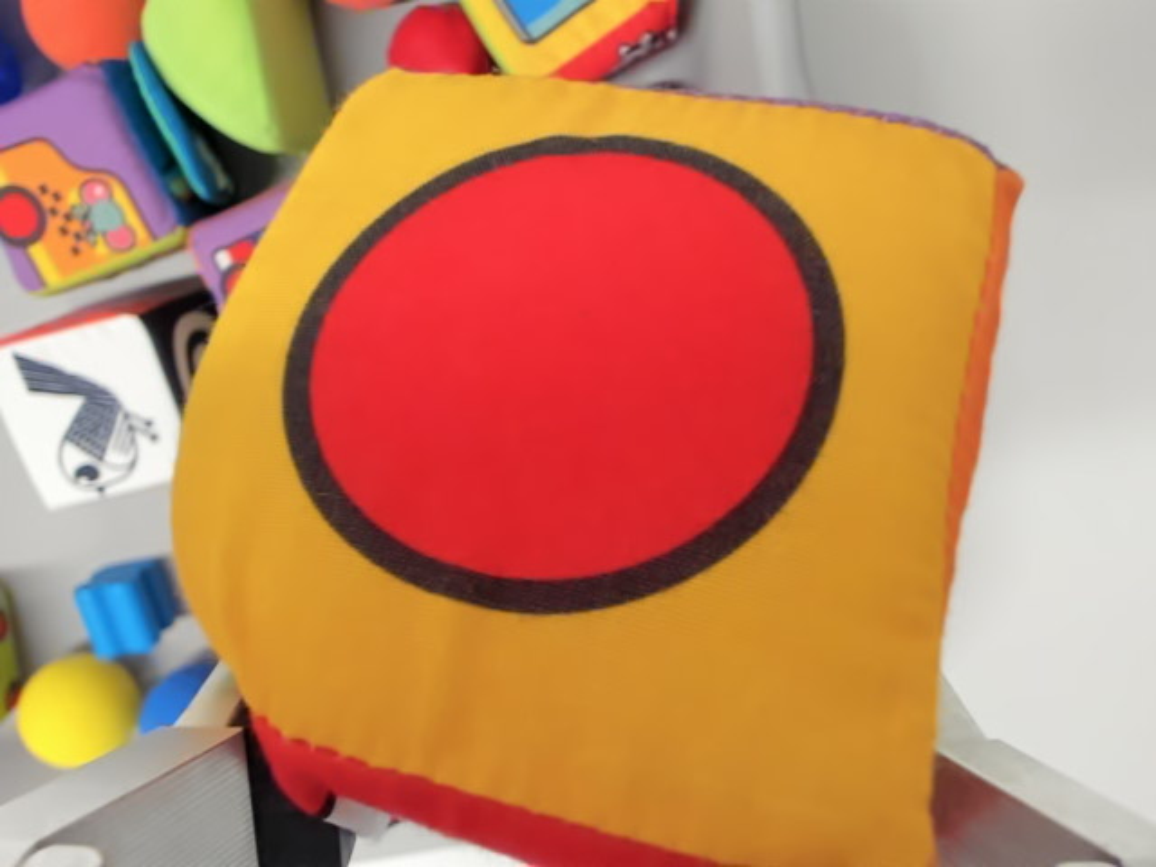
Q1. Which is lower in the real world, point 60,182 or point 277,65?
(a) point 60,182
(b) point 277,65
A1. (b) point 277,65

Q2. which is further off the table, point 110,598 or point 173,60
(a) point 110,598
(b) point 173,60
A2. (b) point 173,60

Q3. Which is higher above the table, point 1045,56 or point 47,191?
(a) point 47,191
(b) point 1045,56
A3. (a) point 47,191

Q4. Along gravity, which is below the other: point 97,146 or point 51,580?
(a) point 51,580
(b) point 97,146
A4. (a) point 51,580

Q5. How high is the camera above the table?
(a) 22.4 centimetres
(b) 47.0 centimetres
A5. (b) 47.0 centimetres

